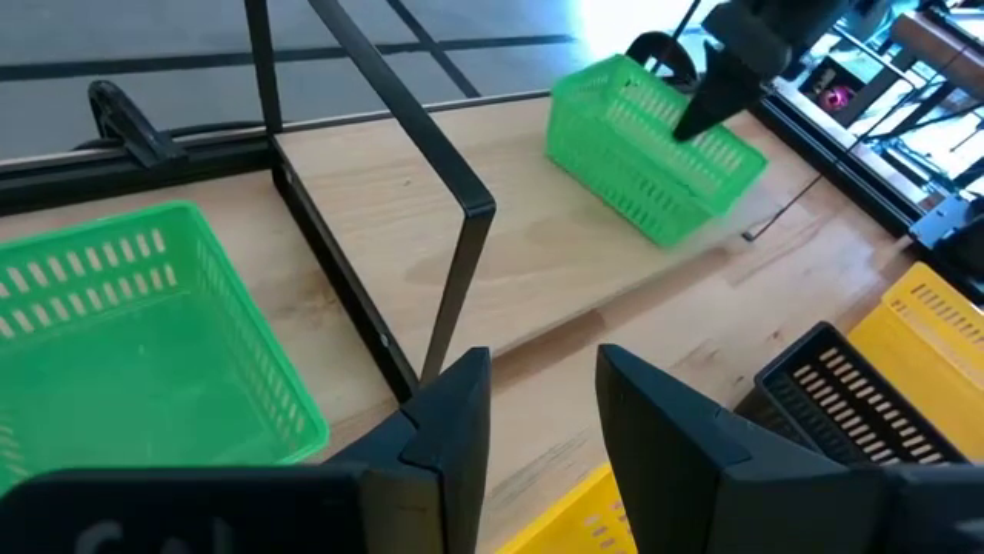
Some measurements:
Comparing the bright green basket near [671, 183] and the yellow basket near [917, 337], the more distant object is the yellow basket.
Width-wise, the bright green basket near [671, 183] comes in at 0.102 metres.
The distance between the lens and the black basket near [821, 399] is 0.388 metres.
